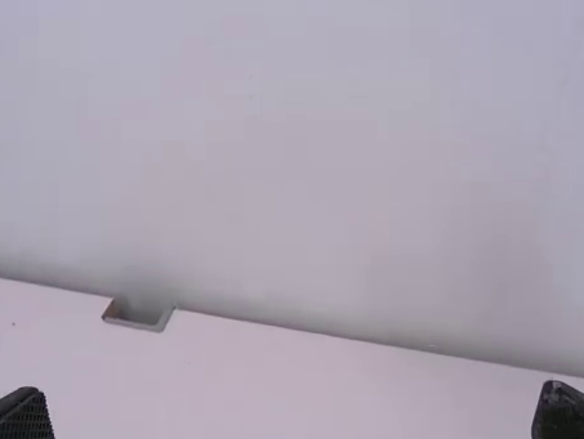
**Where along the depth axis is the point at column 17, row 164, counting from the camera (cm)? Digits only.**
45.8

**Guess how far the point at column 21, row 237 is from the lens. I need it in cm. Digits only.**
51.6

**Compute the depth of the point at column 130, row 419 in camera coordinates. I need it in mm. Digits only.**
404

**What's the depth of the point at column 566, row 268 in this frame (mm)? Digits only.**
398

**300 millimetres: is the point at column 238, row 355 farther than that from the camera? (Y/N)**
Y.

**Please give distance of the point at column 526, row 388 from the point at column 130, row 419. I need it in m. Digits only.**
0.338

